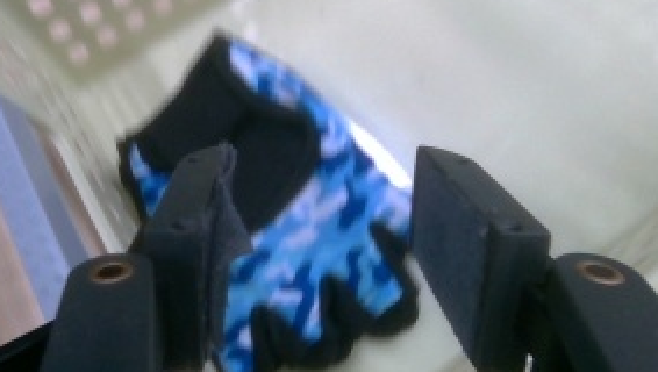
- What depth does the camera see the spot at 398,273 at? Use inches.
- Looks like 6.9 in.
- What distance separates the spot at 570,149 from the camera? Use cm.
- Maybe 20.9 cm.
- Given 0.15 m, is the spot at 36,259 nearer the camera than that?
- Yes
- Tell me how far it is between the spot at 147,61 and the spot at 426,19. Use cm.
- It's about 13.4 cm.
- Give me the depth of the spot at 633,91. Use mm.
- Maybe 217 mm.
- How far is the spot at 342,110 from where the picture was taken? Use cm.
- The spot at 342,110 sits about 22.1 cm away.
